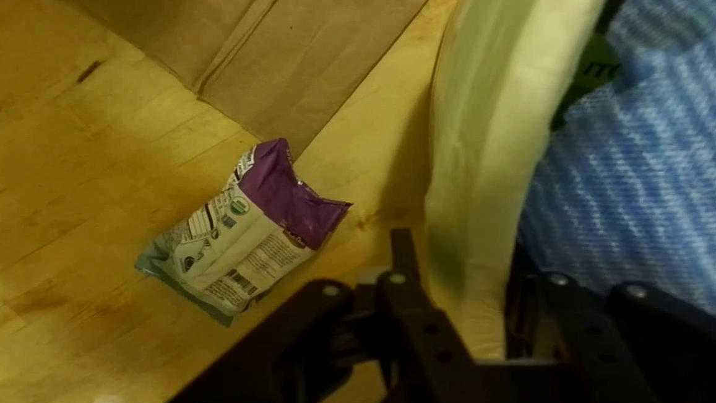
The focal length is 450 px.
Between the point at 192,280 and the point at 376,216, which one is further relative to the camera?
the point at 376,216

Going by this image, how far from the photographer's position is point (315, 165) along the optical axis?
0.337 meters

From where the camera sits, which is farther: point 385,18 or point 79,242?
point 79,242

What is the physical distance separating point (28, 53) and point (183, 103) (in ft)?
0.313

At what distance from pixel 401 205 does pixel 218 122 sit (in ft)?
0.489

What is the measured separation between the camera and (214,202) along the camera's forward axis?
316 mm

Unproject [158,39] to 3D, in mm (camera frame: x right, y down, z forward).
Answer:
(-128, -104, 296)

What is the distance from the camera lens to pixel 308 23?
0.982 feet

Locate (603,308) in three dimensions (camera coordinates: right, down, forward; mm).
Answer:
(65, 28, 119)

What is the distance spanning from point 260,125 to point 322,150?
47 millimetres

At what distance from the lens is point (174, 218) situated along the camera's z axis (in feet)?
1.125

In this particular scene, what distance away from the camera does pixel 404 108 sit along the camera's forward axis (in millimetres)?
327

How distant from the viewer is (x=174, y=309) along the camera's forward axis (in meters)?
0.373

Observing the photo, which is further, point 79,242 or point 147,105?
point 79,242

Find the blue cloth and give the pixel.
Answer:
(658,189)

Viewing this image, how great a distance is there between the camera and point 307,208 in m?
0.317

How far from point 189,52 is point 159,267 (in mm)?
148

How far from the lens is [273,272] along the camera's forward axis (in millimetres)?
314
